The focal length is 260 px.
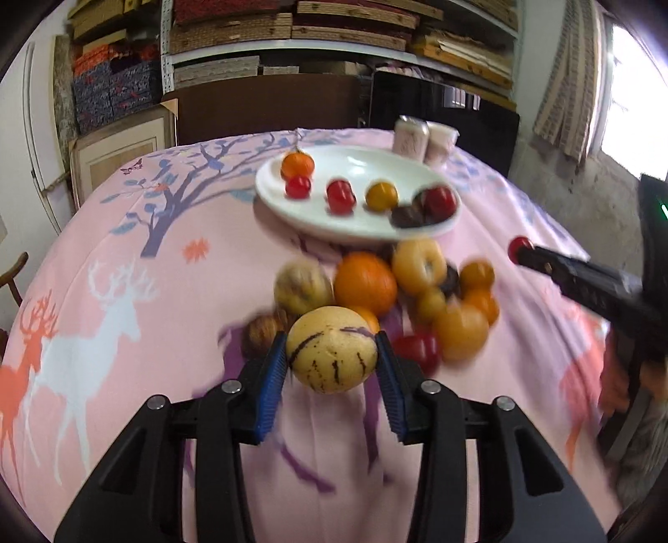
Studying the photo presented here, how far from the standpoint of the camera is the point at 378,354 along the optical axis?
0.105 metres

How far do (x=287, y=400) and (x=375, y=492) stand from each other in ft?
0.267

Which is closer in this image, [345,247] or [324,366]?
[324,366]

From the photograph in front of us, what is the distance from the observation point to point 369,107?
39.66 inches

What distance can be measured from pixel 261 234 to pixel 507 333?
0.262 meters

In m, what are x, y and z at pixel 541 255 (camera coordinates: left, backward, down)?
(-0.176, -0.159, -0.017)

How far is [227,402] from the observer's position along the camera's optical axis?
0.067 meters

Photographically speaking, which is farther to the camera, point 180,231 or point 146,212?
point 146,212

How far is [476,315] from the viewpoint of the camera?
15.6 centimetres

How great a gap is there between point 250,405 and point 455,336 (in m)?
0.136

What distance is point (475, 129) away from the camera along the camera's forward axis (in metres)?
1.057

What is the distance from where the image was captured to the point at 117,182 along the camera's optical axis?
35.5 cm

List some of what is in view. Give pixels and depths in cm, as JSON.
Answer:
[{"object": "striped melon", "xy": [332, 348], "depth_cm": 9.9}]

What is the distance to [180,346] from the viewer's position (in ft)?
0.536

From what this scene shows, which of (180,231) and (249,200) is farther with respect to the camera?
(249,200)

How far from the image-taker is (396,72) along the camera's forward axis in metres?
0.942

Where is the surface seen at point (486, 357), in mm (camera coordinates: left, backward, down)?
(-127, -173, 67)

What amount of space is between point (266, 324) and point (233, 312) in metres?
0.045
